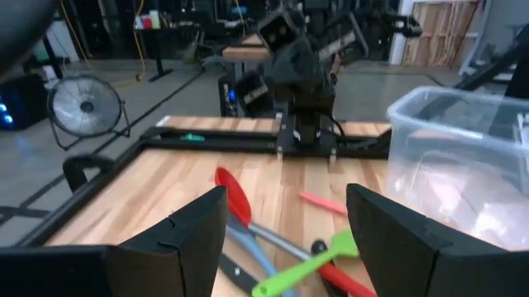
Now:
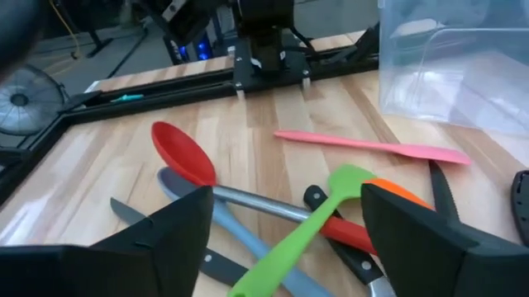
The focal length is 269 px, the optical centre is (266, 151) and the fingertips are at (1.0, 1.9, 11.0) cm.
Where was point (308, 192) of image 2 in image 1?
[315, 243]
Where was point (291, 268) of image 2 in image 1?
[291, 288]
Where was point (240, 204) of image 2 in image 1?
[265, 239]
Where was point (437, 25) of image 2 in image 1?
[444, 135]
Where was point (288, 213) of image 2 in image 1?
[298, 253]
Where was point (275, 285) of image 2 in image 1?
[277, 293]
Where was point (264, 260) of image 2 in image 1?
[273, 277]
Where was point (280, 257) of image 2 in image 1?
[285, 278]
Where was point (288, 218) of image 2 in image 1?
[297, 256]
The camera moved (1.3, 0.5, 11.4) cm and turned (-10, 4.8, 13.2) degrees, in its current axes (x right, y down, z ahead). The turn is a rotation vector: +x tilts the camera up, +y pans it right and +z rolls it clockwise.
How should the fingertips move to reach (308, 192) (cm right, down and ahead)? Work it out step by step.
Match in image 1: (315, 243)
Lens distortion: small, but the point shifts too little to triangulate reliably
Depth ≈ 25.0 cm
Right of the camera = (x - centre x) × depth / focal length = (308 - 266) × 25.0 / 269 = 3.9 cm
Down from the camera = (y - centre y) × depth / focal length = (192 - 151) × 25.0 / 269 = 3.8 cm
Offset = (right, down, depth) - fingertips = (3.9, 3.8, 25.0) - (1.0, 1.9, 11.0) = (2.9, 1.9, 14.0) cm
Between the fingers? no
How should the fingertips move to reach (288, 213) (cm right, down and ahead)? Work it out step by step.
Match in image 1: (298, 253)
Lens distortion: small, but the point shifts too little to triangulate reliably
Depth ≈ 22.4 cm
Right of the camera = (x - centre x) × depth / focal length = (288 - 266) × 22.4 / 269 = 1.8 cm
Down from the camera = (y - centre y) × depth / focal length = (213 - 151) × 22.4 / 269 = 5.2 cm
Offset = (right, down, depth) - fingertips = (1.8, 5.2, 22.4) - (1.0, 1.9, 11.0) = (0.8, 3.3, 11.4) cm
Between the fingers? no
